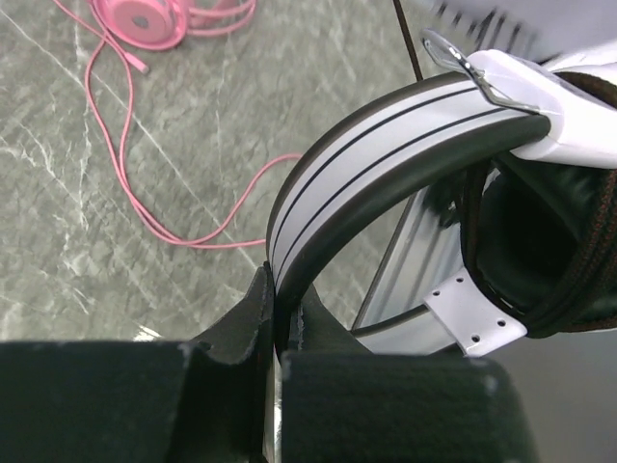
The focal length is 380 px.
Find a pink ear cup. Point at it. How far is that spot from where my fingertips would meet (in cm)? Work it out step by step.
Where the fingertips would meet: at (292, 278), depth ≈ 14.9 cm
Pink ear cup: at (150, 24), depth ≈ 41.4 cm
Ahead = object depth − fingertip depth = 41.4 − 14.9 = 26.5 cm
Right of the fingertips ≈ -16.7 cm
Down from the fingertips ≈ -25.0 cm
Straight-line distance = √(ahead² + right² + down²) = √(26.5² + (-16.7)² + (-25.0)²) = 40.1 cm
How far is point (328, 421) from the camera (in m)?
0.032
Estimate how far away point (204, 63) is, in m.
0.477
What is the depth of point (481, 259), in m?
0.194
